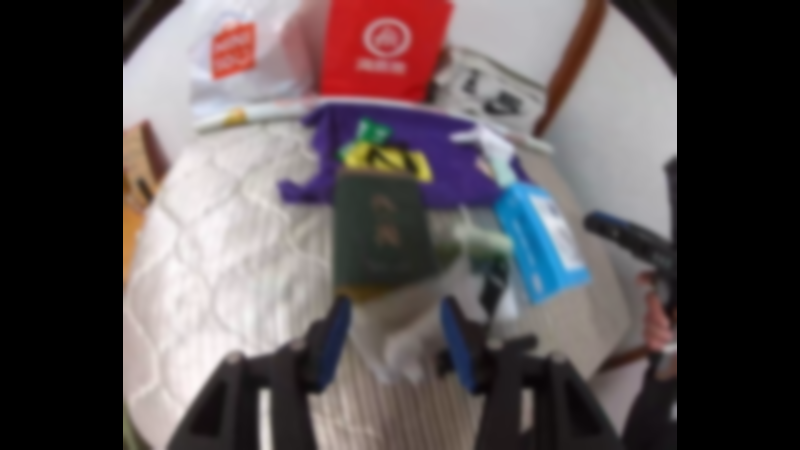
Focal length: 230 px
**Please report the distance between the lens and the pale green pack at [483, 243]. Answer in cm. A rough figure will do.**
21

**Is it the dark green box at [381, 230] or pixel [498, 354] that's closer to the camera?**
pixel [498, 354]

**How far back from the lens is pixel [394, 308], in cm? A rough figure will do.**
15

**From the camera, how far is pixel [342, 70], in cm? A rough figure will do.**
36

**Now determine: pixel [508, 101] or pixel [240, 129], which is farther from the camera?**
pixel [508, 101]

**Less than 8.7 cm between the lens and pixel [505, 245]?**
no

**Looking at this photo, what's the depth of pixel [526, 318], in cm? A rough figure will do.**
22

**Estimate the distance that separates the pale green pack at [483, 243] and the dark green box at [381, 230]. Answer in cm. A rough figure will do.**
10

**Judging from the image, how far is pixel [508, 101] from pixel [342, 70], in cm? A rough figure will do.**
38

